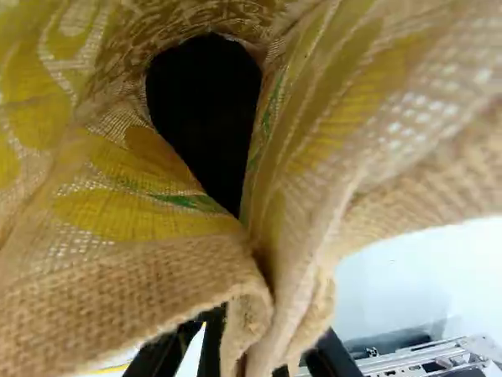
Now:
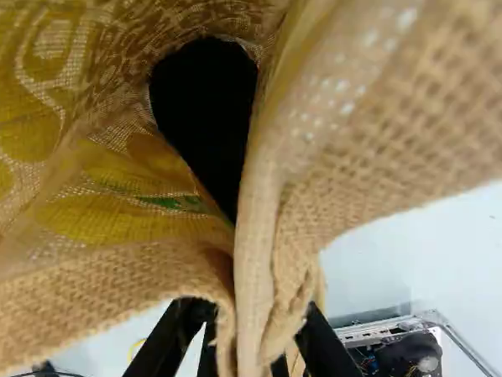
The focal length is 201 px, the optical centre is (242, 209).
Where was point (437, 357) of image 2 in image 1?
out of view
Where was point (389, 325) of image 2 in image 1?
[421, 358]
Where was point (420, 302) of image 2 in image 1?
[458, 319]
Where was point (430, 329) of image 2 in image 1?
[478, 364]
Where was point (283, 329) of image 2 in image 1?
moved
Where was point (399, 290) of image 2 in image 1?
[435, 306]
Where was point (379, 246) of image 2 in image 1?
[422, 250]
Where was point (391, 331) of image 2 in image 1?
[425, 367]
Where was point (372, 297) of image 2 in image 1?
[397, 317]
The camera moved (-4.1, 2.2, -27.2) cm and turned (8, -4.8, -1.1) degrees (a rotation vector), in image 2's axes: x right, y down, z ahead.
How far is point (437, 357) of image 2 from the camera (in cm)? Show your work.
Match in image 1: out of view, so can't triangulate
Estimated depth ≈ 53.1 cm
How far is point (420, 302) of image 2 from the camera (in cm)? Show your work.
Match in image 1: (458, 319)
Lens distortion: too large to triangulate
Estimated depth ≈ 64.2 cm
